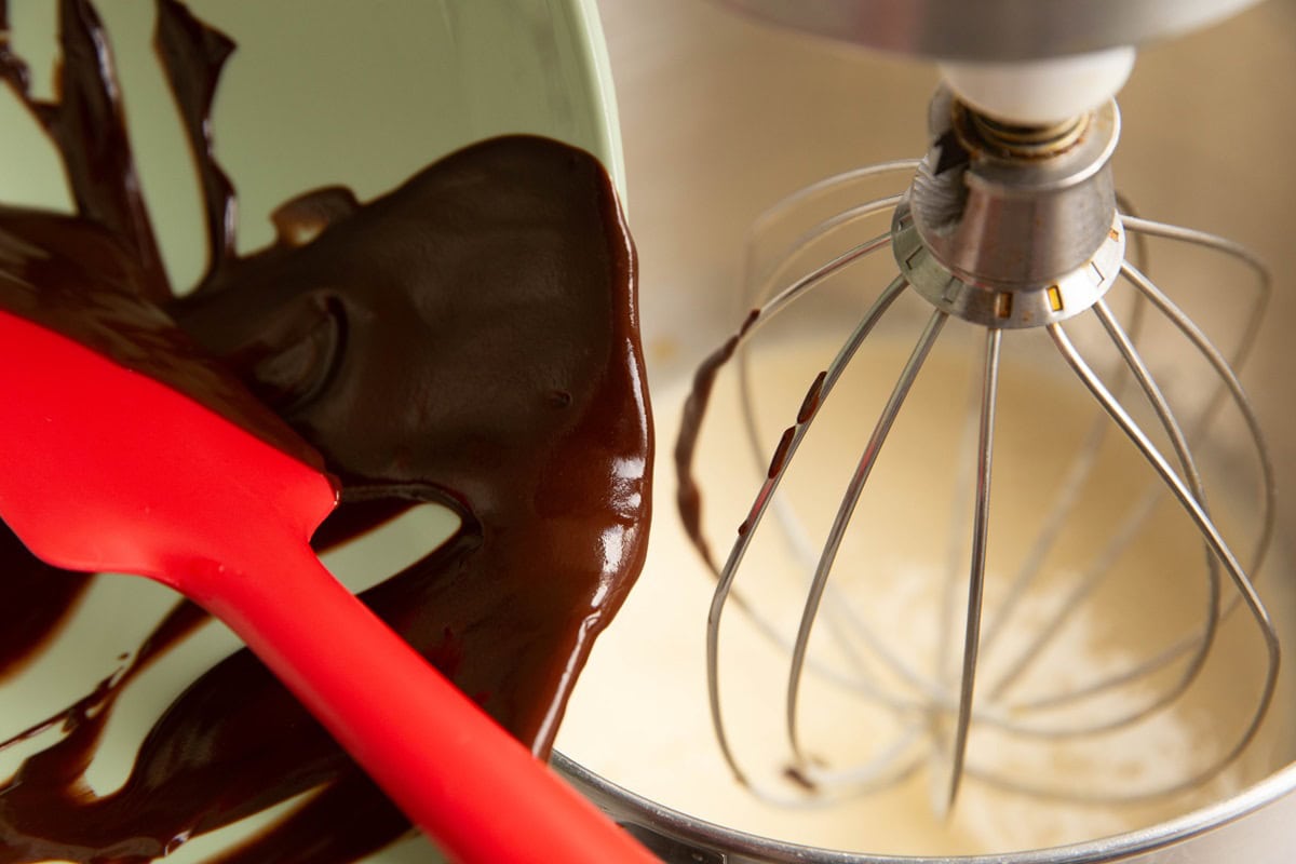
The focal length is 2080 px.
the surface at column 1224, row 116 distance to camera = 47.2 cm.
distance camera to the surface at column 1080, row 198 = 30.7 cm.
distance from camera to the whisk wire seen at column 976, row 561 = 34.8 cm.
